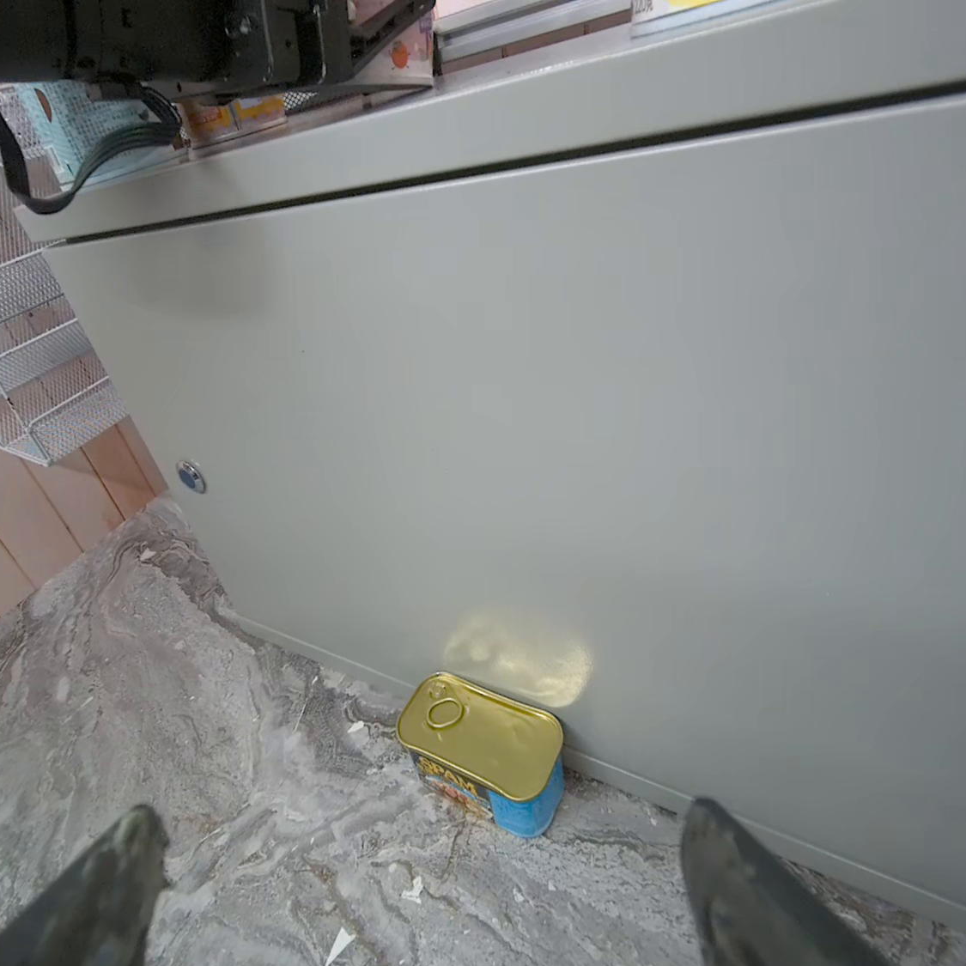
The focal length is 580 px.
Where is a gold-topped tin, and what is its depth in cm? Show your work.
Position in the image: (494, 738)
Edges: (407, 704), (555, 767)
Span in the image = √((555 − 407)² + (767 − 704)²) = 161 px
Physical span ≈ 10.0 cm
Depth = focal length × physical span / span in the image = 580 × 10.0 / 161 = 36.0 cm
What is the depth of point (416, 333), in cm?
24.0
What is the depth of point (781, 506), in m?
0.198
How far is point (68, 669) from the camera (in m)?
0.561
